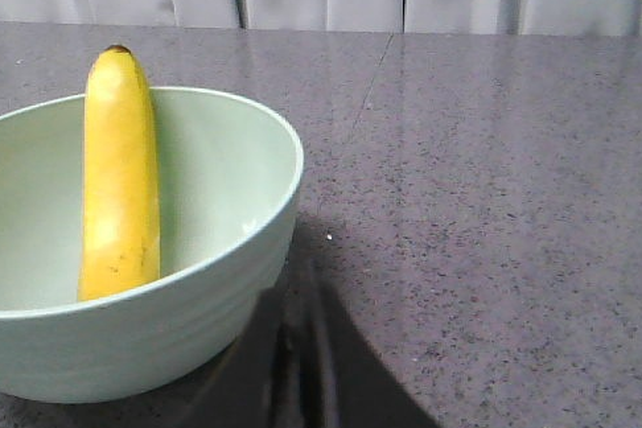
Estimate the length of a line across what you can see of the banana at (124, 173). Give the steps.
True size: about 4.0 cm
Opposite edges: (83, 173), (159, 173)
Size in the image = 159 - 83 = 76 px
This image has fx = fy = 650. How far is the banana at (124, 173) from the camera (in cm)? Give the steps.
Distance = focal length * true size / size in the image = 650 * 4.0 / 76 = 34.2 cm
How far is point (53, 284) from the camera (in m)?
0.363
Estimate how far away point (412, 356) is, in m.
0.320
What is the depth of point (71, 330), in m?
0.228
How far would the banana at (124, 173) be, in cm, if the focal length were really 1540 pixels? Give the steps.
Distance = focal length * true size / size in the image = 1540 * 4.0 / 76 = 81.1 cm
